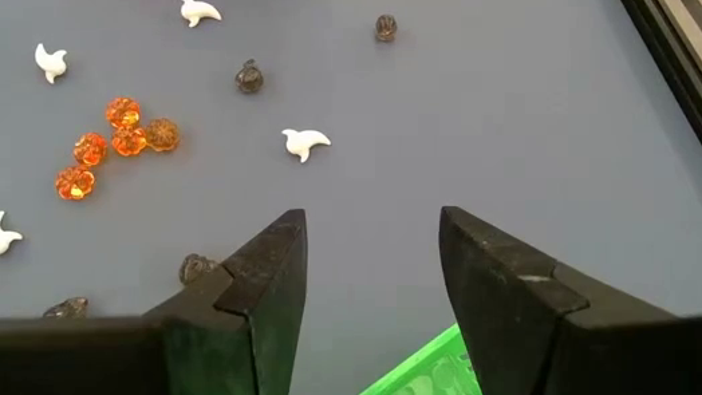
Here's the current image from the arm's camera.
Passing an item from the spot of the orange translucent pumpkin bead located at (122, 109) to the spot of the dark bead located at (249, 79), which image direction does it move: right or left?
Right
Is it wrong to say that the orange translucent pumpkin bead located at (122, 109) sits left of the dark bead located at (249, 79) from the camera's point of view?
No
